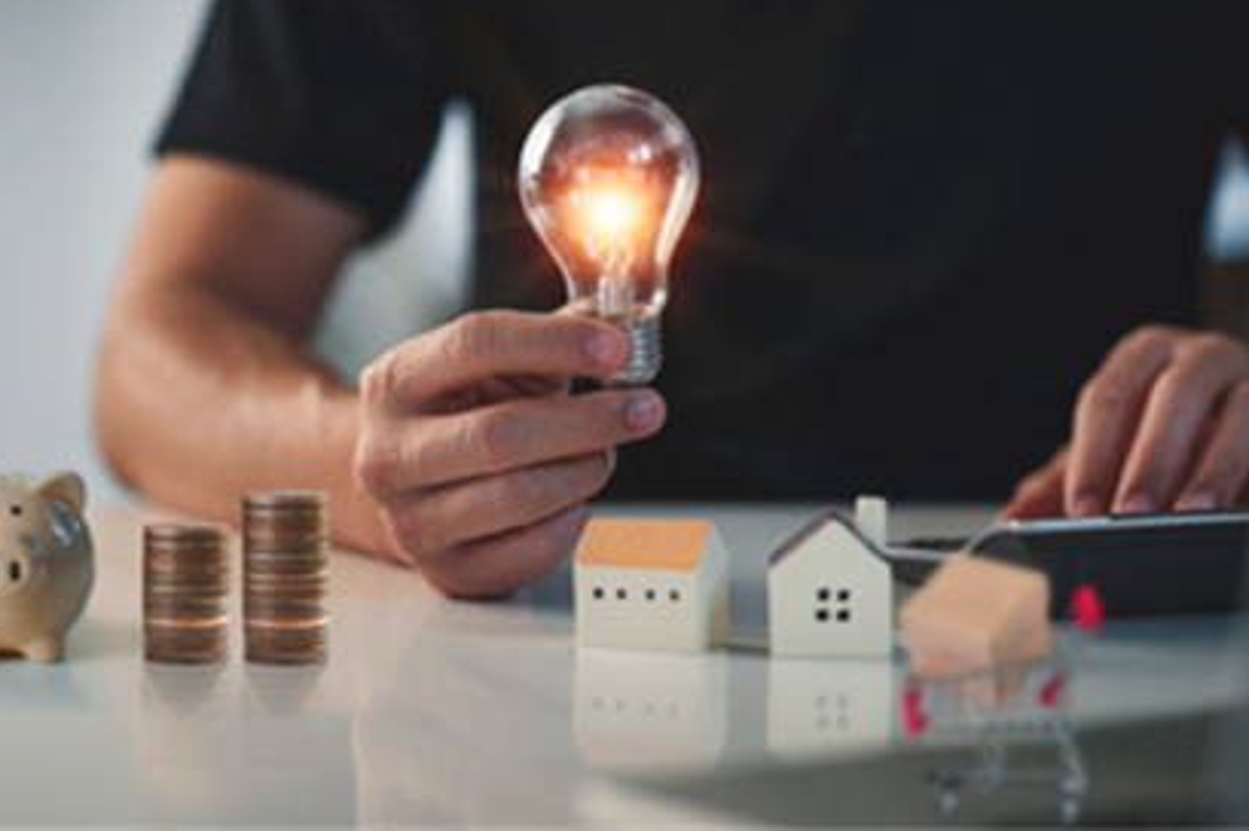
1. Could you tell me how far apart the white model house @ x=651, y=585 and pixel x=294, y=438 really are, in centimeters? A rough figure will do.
About 27 centimeters.
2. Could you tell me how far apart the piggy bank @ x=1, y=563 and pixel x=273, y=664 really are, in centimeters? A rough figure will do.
About 10 centimeters.
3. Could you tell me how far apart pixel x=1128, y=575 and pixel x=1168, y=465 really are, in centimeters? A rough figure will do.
About 14 centimeters.
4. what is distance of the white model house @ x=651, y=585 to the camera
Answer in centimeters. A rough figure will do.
About 66 centimeters.
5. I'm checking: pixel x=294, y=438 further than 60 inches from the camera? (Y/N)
N.
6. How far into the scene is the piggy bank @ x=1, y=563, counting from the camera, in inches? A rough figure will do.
About 25 inches.
